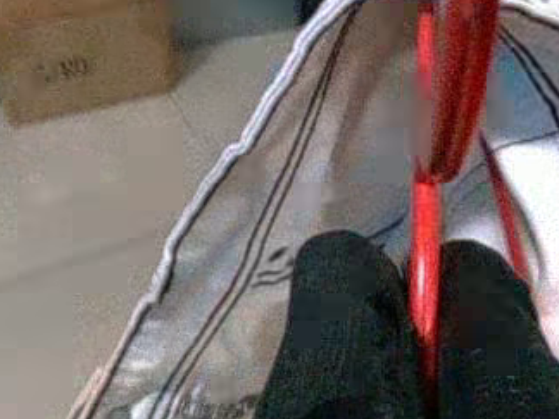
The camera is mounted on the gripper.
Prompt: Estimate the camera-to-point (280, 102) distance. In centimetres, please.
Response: Roughly 13.3 centimeters

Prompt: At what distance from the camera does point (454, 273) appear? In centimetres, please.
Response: Roughly 8.4 centimeters

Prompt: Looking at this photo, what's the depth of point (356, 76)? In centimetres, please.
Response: Roughly 13.2 centimeters

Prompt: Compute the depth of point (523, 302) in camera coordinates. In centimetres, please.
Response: Roughly 7.8 centimeters

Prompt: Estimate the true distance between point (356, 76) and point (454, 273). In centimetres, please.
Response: Roughly 5.8 centimeters

